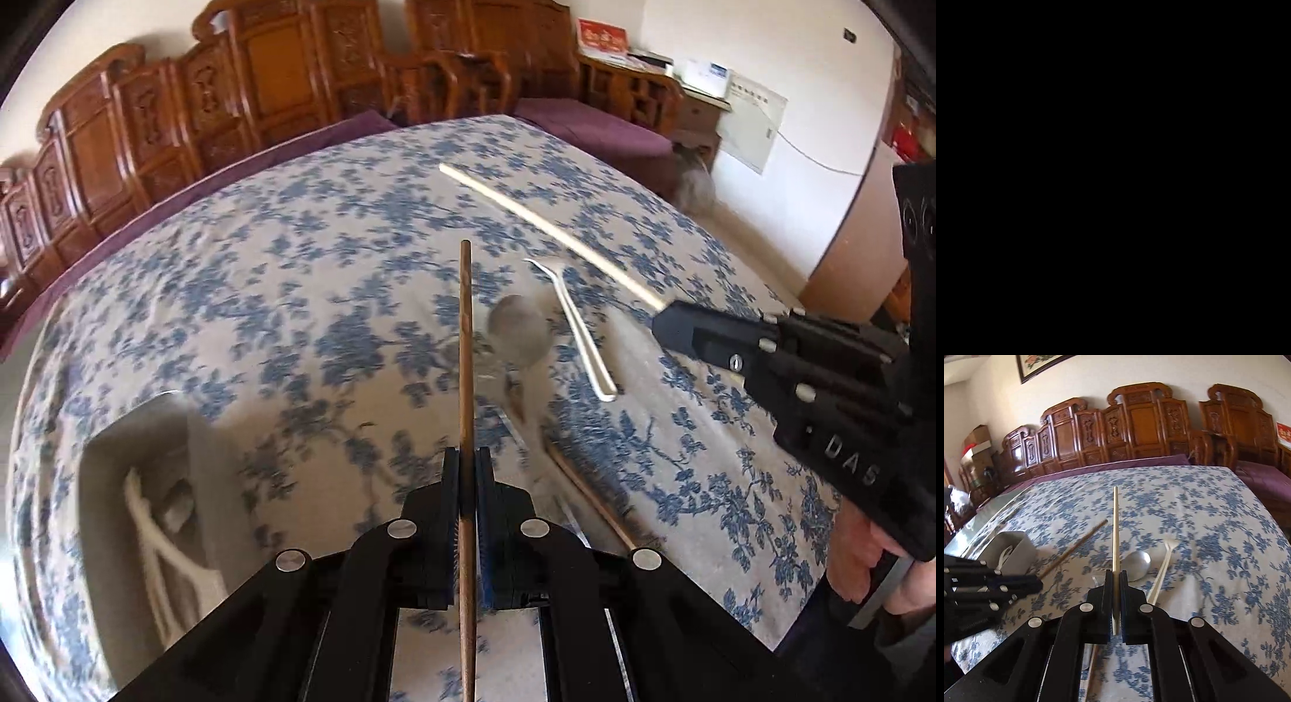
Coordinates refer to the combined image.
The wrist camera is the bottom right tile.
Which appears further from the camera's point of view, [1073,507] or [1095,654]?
[1073,507]

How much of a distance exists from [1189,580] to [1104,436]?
1.307 metres

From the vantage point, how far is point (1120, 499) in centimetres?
43.5

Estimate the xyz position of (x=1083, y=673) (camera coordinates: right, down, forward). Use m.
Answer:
(-0.039, 0.165, 0.129)

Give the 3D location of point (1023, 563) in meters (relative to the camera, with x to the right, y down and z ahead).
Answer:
(-0.182, 0.065, 0.276)

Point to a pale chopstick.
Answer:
[1115,526]

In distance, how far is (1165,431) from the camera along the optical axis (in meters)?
1.049

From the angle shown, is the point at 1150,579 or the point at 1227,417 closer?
the point at 1150,579

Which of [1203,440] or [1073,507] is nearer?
[1073,507]

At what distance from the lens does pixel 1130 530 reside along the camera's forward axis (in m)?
0.324

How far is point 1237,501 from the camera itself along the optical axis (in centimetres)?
33.3

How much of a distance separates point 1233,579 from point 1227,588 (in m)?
0.021

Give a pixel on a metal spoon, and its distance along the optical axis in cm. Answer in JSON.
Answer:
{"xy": [1138, 562], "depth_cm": 24.1}

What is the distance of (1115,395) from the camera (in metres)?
1.006

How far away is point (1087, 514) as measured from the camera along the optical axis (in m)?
0.405

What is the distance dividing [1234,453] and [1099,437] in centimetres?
104.0

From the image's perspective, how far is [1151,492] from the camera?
1.435 feet

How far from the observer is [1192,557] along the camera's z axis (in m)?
0.239

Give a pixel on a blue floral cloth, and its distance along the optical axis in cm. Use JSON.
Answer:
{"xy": [1210, 526], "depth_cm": 28.6}

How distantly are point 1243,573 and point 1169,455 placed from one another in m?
1.144
